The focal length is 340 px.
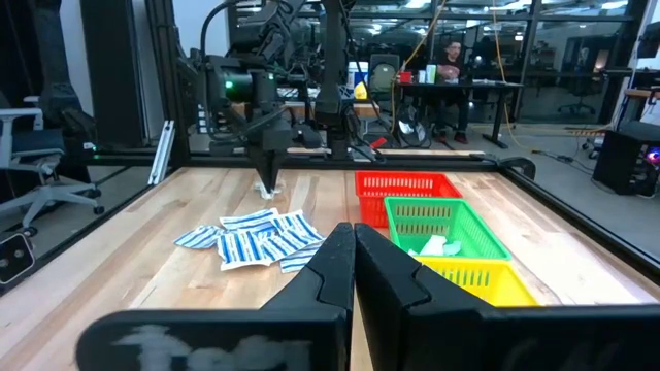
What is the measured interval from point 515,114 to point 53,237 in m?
4.98

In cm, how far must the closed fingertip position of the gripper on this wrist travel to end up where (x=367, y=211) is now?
41.1

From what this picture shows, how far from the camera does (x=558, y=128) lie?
173.79 inches

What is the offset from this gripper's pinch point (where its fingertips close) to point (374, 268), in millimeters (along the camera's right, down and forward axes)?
(1, 2, -29)

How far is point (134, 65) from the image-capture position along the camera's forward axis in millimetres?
3474

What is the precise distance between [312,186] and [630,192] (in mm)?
3293

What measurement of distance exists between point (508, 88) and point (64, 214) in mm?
4499

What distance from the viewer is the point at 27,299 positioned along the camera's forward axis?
346mm

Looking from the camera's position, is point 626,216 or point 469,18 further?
point 469,18

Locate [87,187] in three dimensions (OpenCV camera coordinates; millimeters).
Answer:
(-1871, 30, 2586)

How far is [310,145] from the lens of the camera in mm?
575

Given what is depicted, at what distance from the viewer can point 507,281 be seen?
0.31m

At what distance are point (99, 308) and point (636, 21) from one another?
18.879ft

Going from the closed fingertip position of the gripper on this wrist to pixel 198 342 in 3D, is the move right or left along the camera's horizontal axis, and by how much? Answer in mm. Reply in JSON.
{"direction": "left", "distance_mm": 24}

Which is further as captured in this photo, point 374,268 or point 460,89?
point 460,89

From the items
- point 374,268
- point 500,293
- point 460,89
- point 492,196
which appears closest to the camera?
point 374,268

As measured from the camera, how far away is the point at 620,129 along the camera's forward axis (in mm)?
2884

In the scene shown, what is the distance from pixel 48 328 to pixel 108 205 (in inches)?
98.95

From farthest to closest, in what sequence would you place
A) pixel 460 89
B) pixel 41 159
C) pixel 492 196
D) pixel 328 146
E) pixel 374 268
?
1. pixel 460 89
2. pixel 41 159
3. pixel 328 146
4. pixel 492 196
5. pixel 374 268

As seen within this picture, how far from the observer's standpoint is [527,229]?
0.51m

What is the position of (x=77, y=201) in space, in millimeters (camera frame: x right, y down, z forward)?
(-1801, 132, 2395)

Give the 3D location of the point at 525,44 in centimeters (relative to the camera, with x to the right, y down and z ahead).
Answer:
(247.9, -174.0, 418.9)

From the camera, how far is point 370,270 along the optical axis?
0.08 m

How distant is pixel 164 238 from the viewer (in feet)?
1.53

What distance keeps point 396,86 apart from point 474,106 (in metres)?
1.22

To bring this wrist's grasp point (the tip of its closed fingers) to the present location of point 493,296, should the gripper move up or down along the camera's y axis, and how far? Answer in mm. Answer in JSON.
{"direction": "down", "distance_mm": 92}

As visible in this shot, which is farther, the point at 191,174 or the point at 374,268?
the point at 191,174
